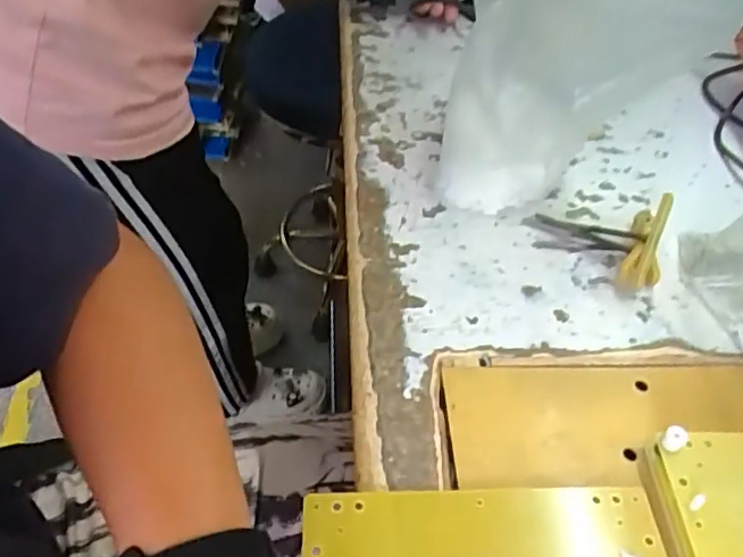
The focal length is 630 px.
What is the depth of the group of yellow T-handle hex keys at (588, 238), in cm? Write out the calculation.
Endpoints: (523, 223), (673, 199)
True span ~ 11.5 cm
Span in pixels = sqrt((673 - 523)**2 + (223 - 199)**2) = 152 px
Distance from the camera = focal length * true span / span in pixels = 630 * 11.5 / 152 = 47.7 cm
